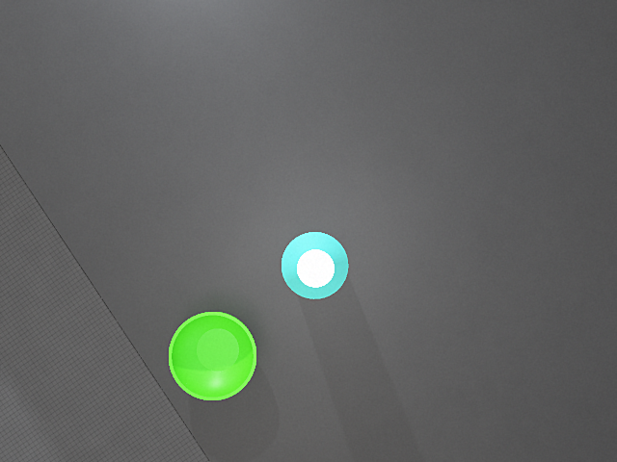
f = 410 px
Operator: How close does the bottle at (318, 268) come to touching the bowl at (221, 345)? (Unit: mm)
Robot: 69
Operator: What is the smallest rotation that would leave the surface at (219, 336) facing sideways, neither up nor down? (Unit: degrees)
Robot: 90
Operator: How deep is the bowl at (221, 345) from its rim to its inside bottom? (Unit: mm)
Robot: 25
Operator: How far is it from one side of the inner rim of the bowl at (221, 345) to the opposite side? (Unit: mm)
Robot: 86
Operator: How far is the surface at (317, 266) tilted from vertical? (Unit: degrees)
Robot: 90
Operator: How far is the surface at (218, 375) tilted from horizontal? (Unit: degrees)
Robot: 36
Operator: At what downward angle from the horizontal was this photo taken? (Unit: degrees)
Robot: 89
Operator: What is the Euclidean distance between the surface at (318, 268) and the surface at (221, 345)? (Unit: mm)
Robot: 193
